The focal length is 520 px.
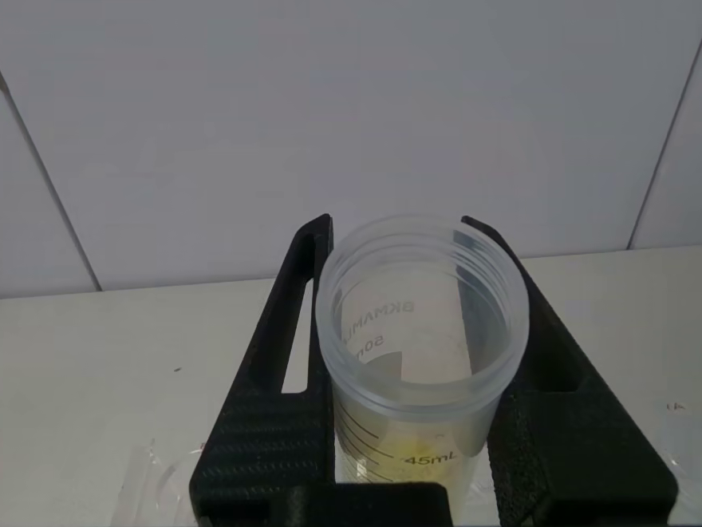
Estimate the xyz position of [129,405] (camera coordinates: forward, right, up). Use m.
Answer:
(0.309, -0.132, -0.084)

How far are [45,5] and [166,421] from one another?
0.234 metres

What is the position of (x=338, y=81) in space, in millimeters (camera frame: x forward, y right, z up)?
(300, -7, 107)

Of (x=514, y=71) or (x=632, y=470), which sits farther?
(x=514, y=71)

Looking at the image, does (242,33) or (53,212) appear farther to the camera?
(53,212)

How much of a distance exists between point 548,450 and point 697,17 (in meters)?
0.322

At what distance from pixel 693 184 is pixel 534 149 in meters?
0.124

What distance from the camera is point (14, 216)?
0.344 m

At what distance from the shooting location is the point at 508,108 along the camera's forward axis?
317 mm

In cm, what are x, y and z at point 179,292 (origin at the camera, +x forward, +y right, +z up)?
(38.1, -12.6, -2.1)

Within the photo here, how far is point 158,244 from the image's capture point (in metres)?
0.365

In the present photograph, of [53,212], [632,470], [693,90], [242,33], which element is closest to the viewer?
[632,470]

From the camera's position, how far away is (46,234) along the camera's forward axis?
35.4 cm

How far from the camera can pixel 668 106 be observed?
320 mm

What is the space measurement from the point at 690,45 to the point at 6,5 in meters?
0.380

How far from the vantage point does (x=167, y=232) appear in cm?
35.8

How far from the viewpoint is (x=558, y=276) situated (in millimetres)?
375

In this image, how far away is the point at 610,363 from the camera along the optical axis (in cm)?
31.4

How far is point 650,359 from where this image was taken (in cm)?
31.5

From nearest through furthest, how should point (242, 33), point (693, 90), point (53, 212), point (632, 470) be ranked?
point (632, 470)
point (242, 33)
point (693, 90)
point (53, 212)

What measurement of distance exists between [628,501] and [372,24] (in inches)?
10.74

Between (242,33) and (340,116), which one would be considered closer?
(242,33)
